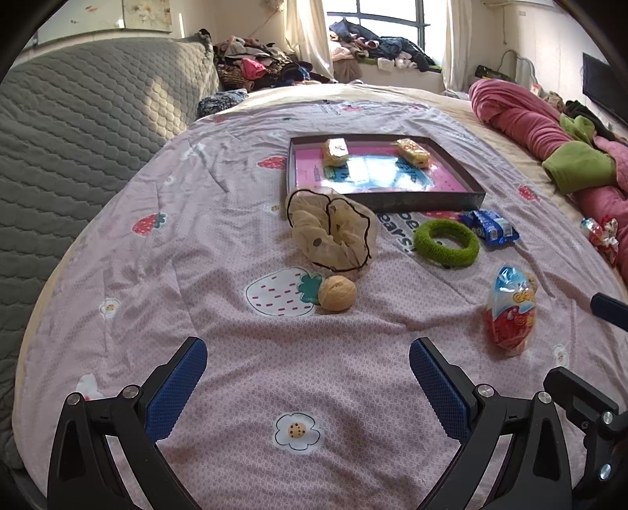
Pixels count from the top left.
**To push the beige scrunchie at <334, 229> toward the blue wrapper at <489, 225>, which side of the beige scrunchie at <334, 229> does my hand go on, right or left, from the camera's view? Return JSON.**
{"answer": "left"}

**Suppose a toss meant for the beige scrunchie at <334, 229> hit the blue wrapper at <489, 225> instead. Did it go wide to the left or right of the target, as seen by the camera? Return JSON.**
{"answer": "right"}

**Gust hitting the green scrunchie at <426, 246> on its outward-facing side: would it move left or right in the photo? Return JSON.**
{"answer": "left"}

